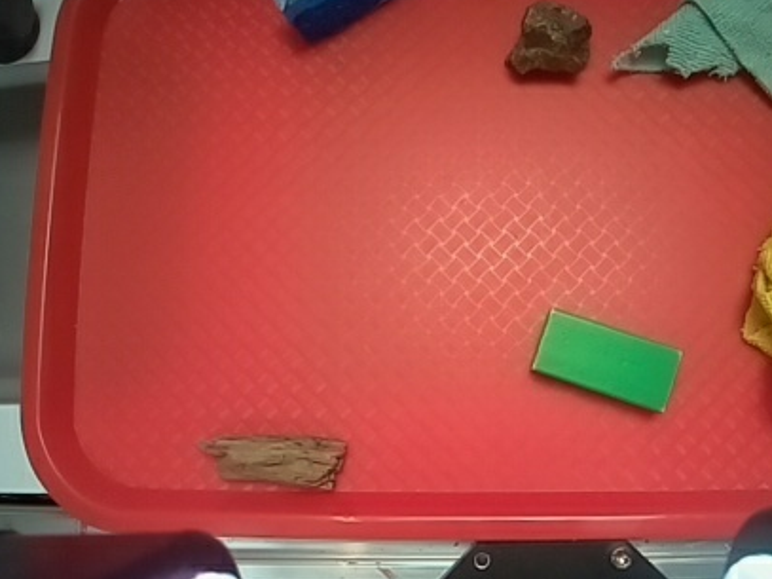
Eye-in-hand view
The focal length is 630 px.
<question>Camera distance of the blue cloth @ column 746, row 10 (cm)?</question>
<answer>28.6</answer>
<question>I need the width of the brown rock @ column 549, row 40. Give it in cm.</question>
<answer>3.5</answer>
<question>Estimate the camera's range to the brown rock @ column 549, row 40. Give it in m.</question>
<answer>0.294</answer>
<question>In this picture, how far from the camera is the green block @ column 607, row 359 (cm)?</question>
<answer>28.4</answer>
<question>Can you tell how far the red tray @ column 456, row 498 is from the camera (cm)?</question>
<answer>28.8</answer>
